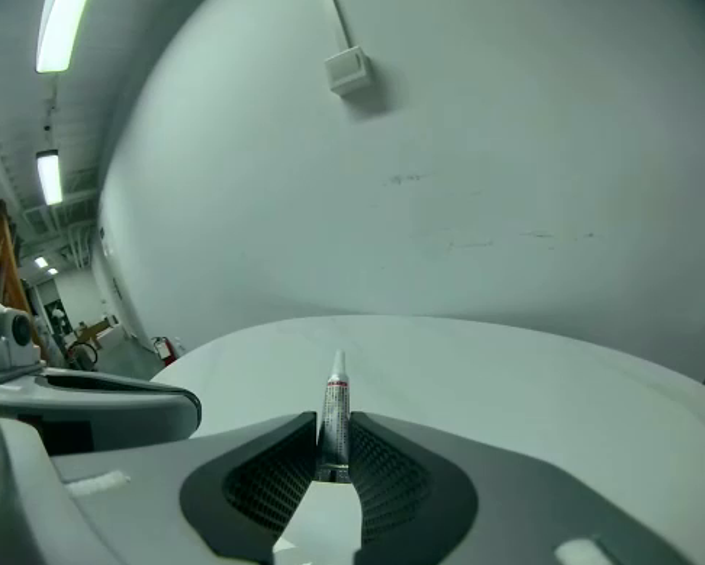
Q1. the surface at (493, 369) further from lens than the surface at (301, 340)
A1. No.

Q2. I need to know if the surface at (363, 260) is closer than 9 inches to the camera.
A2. No.

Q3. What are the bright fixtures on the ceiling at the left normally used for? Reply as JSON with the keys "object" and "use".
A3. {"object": "ceiling light", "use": "lighting up a room"}

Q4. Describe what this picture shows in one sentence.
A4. A gripper holds a small tube upright over a white table next to a pale wall, with a long room and ceiling lights visible on the left.

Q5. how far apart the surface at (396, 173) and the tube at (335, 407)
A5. Looks like 18 inches.

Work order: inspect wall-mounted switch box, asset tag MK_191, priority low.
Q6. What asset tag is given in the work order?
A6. The asset tag is MK_191.

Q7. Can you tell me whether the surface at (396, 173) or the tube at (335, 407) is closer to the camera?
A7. Going with the tube at (335, 407).

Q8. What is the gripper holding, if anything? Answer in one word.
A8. Tube

